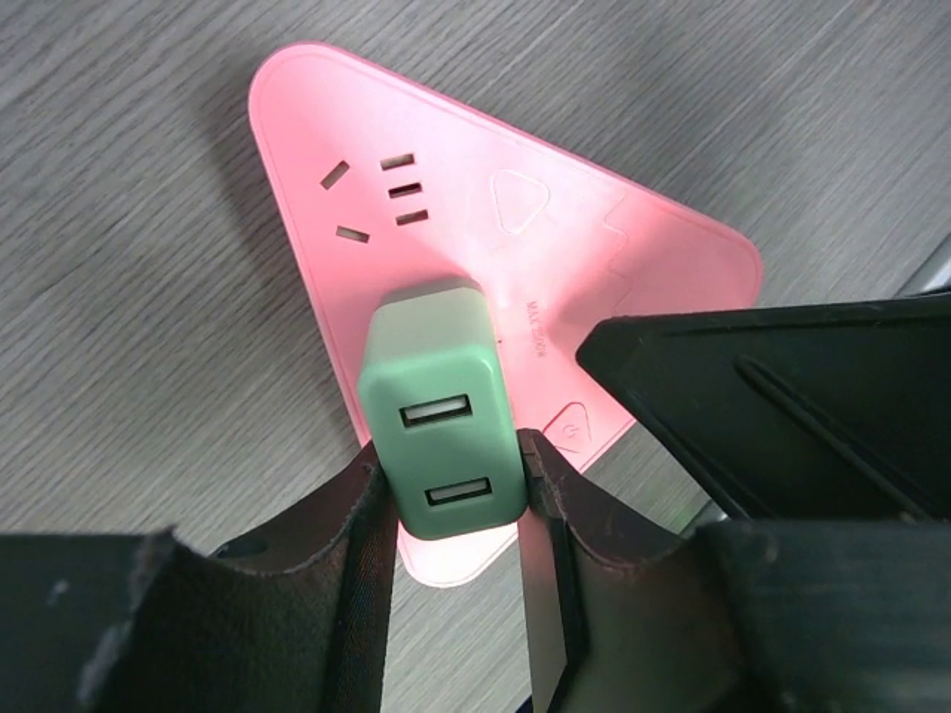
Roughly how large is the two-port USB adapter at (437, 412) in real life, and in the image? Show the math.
True span ~ 5.2 cm
Endpoints: (411, 293), (463, 532)
Span in pixels = sqrt((463 - 411)**2 + (532 - 293)**2) = 245 px
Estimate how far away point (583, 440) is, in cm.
16.4
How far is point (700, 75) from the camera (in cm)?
20.5
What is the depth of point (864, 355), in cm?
10.8
